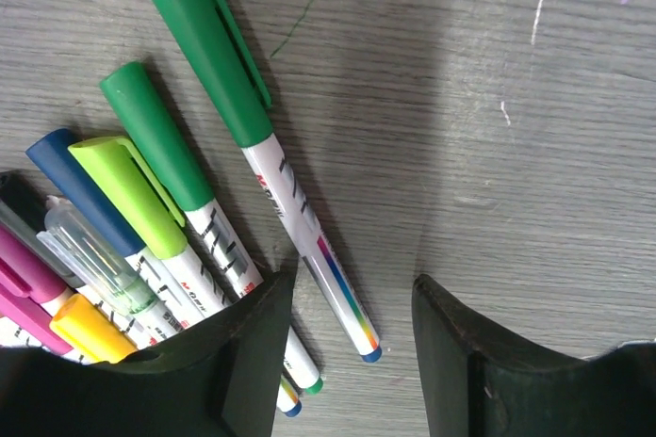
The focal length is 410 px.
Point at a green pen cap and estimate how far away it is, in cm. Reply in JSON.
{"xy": [127, 87], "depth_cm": 10.1}
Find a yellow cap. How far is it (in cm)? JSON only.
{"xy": [83, 327], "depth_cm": 14.3}
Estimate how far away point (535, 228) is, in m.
0.14
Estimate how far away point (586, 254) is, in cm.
14.6
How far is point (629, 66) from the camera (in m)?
0.11
